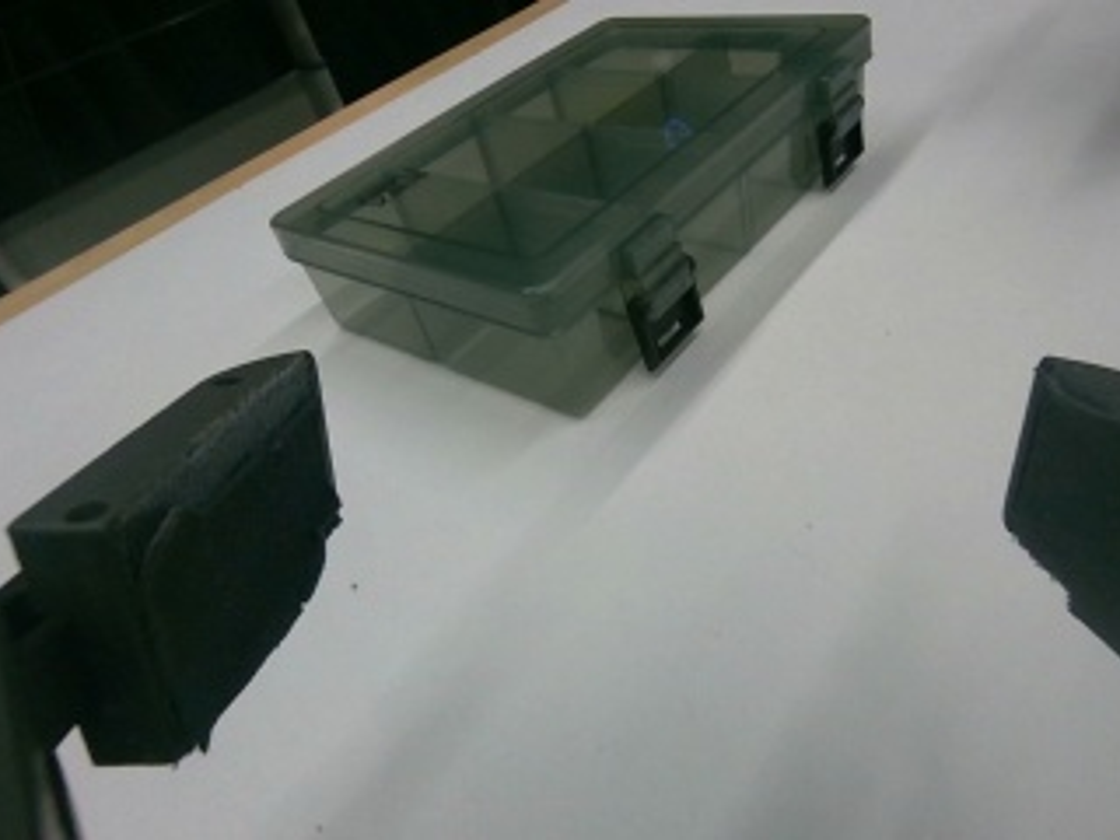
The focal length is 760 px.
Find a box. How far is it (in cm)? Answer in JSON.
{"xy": [582, 232], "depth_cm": 20.8}
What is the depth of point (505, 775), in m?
0.149
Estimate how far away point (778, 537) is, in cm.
17.8
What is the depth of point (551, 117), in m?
0.340
